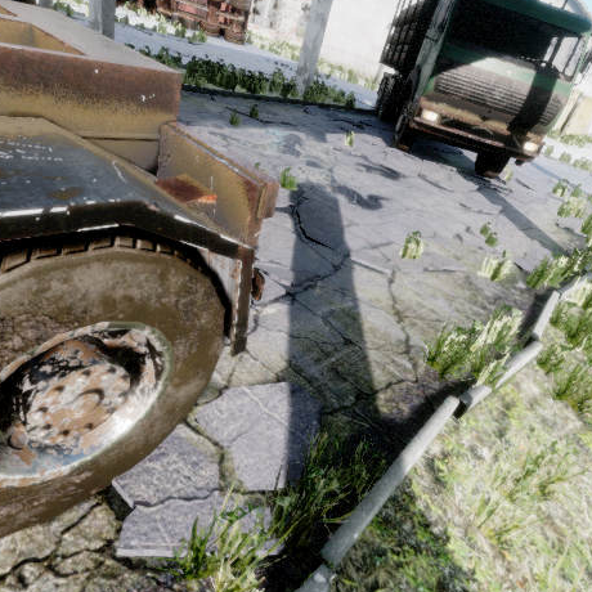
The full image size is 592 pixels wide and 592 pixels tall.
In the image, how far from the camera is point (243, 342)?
77.8 inches

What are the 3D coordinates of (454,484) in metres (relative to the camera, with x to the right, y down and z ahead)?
(0.89, 1.05, 2.31)

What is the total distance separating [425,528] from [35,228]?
7.21 feet

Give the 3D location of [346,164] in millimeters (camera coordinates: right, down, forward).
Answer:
(1007, -2605, 7959)

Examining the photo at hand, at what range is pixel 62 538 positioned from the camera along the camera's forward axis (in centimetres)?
174

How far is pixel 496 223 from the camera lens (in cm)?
721

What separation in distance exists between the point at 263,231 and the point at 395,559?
10.6 ft

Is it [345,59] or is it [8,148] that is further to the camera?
[345,59]

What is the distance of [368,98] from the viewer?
65.0 feet

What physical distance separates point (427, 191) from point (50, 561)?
7.75m

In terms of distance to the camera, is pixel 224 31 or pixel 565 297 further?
pixel 224 31

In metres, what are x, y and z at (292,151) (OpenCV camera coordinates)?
(-0.05, -2.76, 7.71)

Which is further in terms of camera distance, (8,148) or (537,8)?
(537,8)

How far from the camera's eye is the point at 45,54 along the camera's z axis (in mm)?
1399

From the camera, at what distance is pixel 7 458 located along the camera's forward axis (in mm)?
1527

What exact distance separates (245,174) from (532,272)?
4.76 meters

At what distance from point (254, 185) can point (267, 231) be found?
3004 mm

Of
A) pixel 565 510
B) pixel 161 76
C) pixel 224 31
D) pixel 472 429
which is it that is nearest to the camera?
pixel 161 76

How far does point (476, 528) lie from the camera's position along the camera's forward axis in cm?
222

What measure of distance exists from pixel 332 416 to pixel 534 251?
17.6 feet

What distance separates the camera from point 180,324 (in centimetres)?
165

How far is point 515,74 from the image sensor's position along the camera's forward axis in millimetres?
7983

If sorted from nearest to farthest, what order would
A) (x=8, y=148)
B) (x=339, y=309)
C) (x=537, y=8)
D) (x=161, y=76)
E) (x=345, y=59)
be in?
(x=8, y=148), (x=161, y=76), (x=339, y=309), (x=537, y=8), (x=345, y=59)
